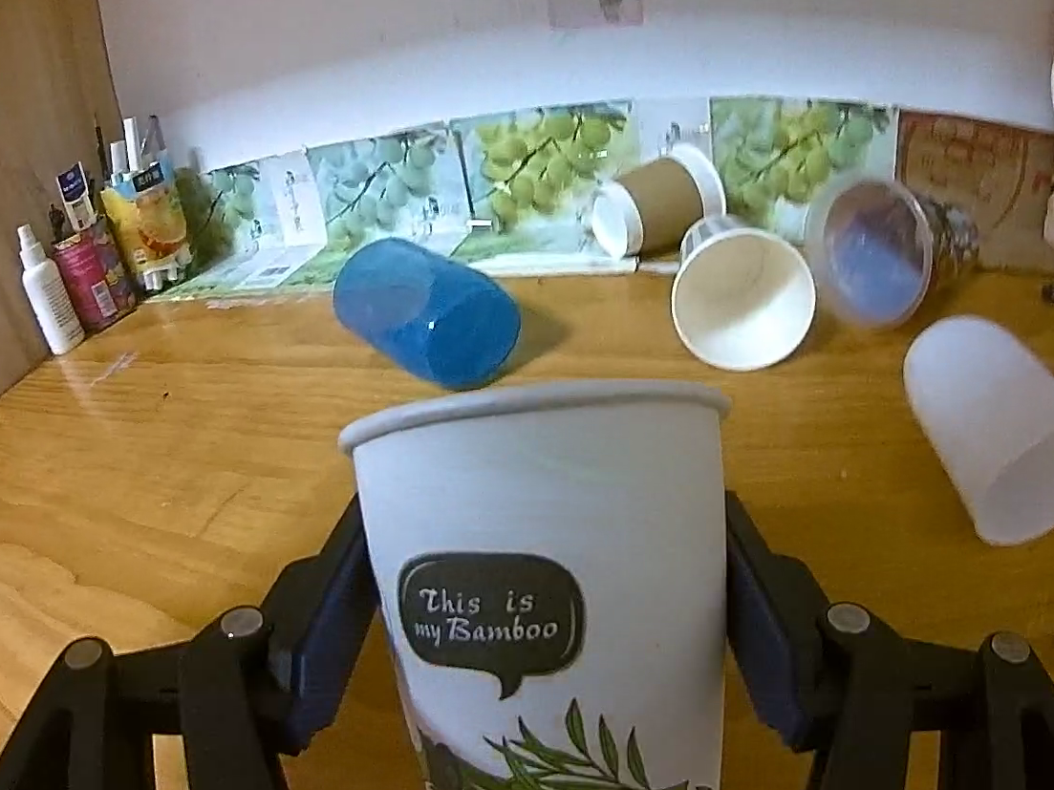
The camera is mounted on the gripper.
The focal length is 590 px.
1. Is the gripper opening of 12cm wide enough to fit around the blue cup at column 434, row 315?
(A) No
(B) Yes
(B)
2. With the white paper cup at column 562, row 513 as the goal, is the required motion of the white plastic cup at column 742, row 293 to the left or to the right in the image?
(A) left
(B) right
(A)
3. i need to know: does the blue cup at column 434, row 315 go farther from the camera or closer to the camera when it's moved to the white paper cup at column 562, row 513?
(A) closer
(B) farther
(A)
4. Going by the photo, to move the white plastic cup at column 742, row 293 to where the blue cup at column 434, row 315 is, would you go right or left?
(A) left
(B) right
(A)
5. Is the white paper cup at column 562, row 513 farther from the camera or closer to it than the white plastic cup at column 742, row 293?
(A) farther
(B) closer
(B)
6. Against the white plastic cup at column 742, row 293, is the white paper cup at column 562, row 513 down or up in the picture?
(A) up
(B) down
(B)
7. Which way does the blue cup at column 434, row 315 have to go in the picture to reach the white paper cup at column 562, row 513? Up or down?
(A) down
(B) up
(A)
